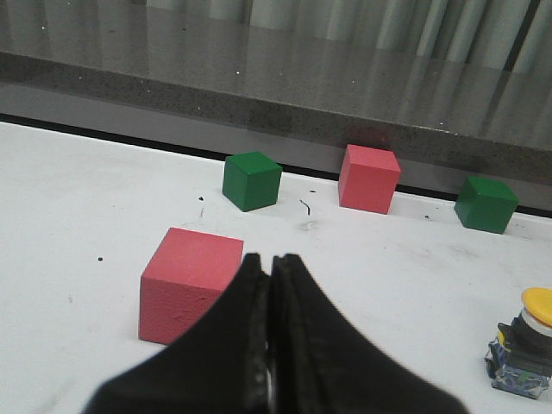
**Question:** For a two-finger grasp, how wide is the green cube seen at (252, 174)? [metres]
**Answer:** 0.065 metres

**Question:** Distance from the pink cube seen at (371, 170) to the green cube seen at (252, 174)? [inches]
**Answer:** 5.6 inches

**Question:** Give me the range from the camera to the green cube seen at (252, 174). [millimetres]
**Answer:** 456 millimetres

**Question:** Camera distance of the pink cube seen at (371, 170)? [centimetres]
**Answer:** 49.4 centimetres

